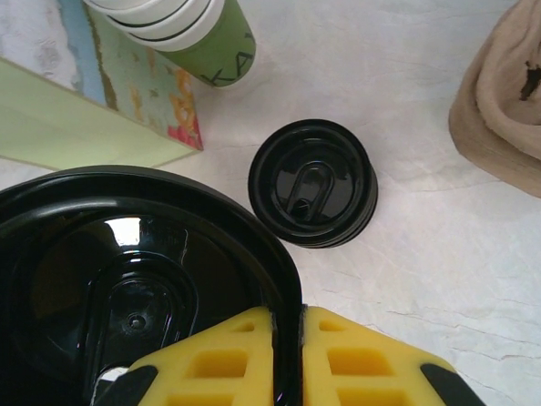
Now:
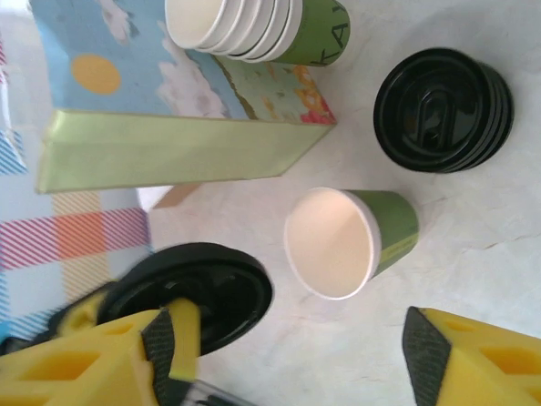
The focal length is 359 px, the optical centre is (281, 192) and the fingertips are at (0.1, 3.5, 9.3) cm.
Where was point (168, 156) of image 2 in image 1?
out of view
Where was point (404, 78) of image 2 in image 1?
[295, 138]
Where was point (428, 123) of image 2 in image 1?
[303, 192]
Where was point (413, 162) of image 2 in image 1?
[275, 224]
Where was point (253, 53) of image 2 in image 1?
[142, 31]
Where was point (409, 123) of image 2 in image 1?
[283, 182]
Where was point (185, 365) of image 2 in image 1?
out of view
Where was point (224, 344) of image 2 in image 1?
out of view
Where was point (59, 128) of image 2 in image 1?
out of view
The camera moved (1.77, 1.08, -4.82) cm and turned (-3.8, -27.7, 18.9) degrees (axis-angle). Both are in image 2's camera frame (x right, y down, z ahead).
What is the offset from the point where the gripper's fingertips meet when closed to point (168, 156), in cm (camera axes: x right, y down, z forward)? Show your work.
In image 1: out of view, so can't triangulate
Depth ~ 31.1 cm
Right of the camera = (x - centre x) * depth / focal length = (168 - 281) * 31.1 / 359 = -9.8 cm
Down from the camera = (y - centre y) * depth / focal length = (156 - 192) * 31.1 / 359 = -3.1 cm
Offset = (right, down, depth) - fingertips = (-9.8, -3.1, 31.1) - (0.1, 3.5, 9.3) = (-9.9, -6.6, 21.8) cm
Between the fingers? no
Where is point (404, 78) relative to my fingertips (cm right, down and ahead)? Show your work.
In image 1: (295, 138)
Lens distortion: small
Without the rotation = (295, 138) rotated by (3.8, 27.7, -18.9) degrees = (458, 71)
Disparity in x = 458 - 404 = 54 px
Pixels from centre = 458 - 281 = 177 px
Depth = (focal length * move right - pixels from centre * move ahead) / disparity = (359 * 1.77 - 177 * (-4.82)) / 54 = (635.43 - (-853.14)) / 54 = 1488.57 / 54 = 27.6 cm
Right of the camera = (x - centre x) * depth / focal length = (404 - 281) * 27.6 / 359 = 9.5 cm
Down from the camera = (y - centre y) * depth / focal length = (78 - 192) * 27.6 / 359 = -8.8 cm
Offset = (right, down, depth) - fingertips = (9.5, -8.8, 27.6) - (0.1, 3.5, 9.3) = (9.4, -12.3, 18.3) cm
Between the fingers? no
